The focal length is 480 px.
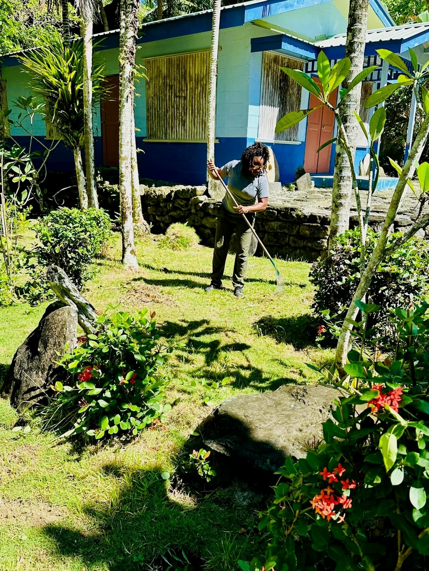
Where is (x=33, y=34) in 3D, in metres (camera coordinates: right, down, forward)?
(-4.43, -6.16, 11.79)

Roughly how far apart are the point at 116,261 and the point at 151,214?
2.77m

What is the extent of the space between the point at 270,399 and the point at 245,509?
769mm

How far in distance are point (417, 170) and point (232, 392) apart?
2.39 m

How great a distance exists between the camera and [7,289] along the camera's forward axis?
5.66 m

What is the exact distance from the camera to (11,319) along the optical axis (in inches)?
207

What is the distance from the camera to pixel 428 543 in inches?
46.2

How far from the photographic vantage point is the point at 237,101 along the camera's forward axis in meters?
9.55

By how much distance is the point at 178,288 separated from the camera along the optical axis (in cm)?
626

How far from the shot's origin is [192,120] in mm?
10391

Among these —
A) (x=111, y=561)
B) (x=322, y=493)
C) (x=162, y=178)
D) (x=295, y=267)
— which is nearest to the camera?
(x=322, y=493)

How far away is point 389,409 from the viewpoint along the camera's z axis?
1.20 meters

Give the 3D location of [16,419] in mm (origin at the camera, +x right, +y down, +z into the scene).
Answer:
(-1423, 960, 3449)

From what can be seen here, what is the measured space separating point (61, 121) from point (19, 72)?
22.9 ft

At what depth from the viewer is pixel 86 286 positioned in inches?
247

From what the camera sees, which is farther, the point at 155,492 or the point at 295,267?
the point at 295,267

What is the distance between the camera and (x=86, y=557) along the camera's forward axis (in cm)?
236

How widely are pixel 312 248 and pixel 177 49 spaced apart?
5.74 metres

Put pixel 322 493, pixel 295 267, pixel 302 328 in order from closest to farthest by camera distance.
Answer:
pixel 322 493, pixel 302 328, pixel 295 267

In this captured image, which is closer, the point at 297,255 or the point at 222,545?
the point at 222,545

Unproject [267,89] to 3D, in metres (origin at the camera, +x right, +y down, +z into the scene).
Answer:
(1.08, -3.99, 9.77)

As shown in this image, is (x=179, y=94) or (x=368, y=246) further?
(x=179, y=94)

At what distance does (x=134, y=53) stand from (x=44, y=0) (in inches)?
357
